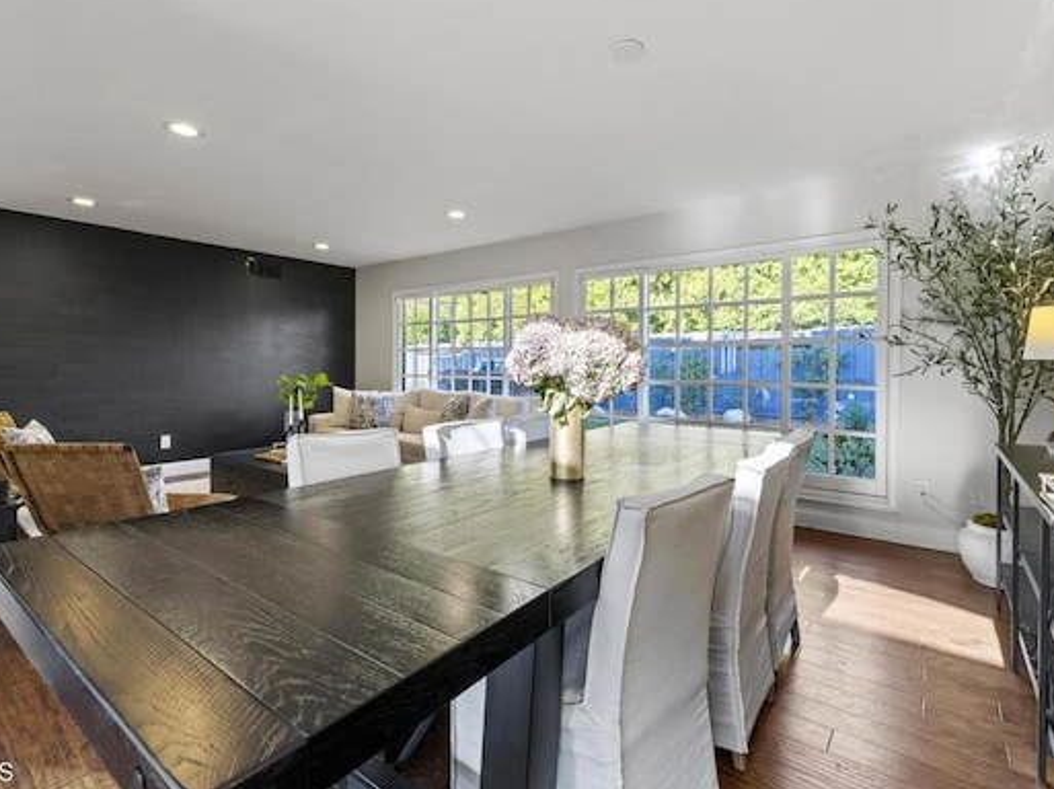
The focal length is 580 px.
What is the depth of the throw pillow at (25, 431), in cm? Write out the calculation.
Edge pixels: (0, 437), (53, 437)
Actual size ≈ 25.1 cm
Size in pixels = 53 − 0 = 53 px
Depth = focal length × actual size ÷ size in pixels = 580 × 25.1 ÷ 53 = 274.7 cm
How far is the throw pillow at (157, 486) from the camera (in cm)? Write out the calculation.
Edge pixels: (152, 464), (160, 513)
Actual size ≈ 23.3 cm
Size in pixels = √((160 − 152)² + (513 − 464)²) = 50 px
Depth = focal length × actual size ÷ size in pixels = 580 × 23.3 ÷ 50 = 270.3 cm
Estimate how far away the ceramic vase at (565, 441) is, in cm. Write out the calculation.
Edge pixels: (567, 411), (567, 483)
Actual size ≈ 24.2 cm
Size in pixels = 483 − 411 = 72 px
Depth = focal length × actual size ÷ size in pixels = 580 × 24.2 ÷ 72 = 194.9 cm
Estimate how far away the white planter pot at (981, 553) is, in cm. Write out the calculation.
Edge pixels: (985, 526), (985, 586)
Actual size ≈ 31.2 cm
Size in pixels = 586 − 526 = 60 px
Depth = focal length × actual size ÷ size in pixels = 580 × 31.2 ÷ 60 = 301.6 cm
